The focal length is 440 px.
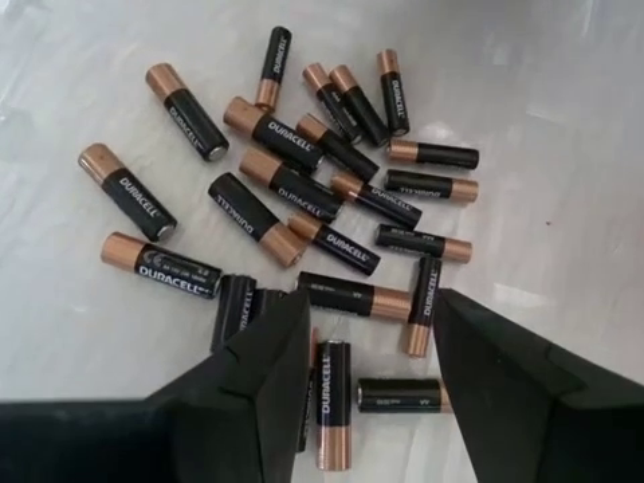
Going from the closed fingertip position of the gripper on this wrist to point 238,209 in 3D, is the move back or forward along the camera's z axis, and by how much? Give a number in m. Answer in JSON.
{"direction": "forward", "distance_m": 0.076}

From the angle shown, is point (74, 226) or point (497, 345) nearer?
point (497, 345)

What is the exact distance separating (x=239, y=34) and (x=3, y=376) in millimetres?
184

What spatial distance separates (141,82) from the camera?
20.7cm

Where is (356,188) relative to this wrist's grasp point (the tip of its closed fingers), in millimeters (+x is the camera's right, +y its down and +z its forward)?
(3, -41, 86)

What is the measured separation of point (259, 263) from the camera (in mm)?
192

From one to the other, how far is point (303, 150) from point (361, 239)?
0.047 metres

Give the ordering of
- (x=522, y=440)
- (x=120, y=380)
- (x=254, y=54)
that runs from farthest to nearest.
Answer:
(x=254, y=54), (x=120, y=380), (x=522, y=440)

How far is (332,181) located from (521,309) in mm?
104

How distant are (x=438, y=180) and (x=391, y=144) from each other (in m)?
0.028

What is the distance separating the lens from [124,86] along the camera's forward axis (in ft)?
0.675

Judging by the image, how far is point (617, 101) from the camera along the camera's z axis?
0.229 metres

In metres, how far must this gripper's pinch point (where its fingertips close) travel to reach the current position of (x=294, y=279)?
0.086

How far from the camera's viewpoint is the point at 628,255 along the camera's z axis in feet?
0.683

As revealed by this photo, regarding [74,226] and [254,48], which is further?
[254,48]

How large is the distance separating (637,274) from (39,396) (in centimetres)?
27.0

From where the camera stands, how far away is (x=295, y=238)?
0.186m

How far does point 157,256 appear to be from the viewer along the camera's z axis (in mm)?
177

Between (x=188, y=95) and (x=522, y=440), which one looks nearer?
(x=522, y=440)

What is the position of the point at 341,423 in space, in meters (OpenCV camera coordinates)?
(0.008, 0.070, 0.168)

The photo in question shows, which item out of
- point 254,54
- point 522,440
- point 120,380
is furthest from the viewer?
point 254,54

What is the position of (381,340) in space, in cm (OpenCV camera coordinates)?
(2.6, 4.3, 18.9)

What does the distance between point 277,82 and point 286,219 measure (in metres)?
0.065

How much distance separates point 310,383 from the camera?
17.3cm

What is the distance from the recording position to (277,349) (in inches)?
2.88

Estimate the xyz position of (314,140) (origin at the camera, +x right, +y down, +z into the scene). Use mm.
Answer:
(-3, -47, 201)

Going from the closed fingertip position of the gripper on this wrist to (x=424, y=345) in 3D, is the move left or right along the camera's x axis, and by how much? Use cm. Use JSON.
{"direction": "right", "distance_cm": 3.1}
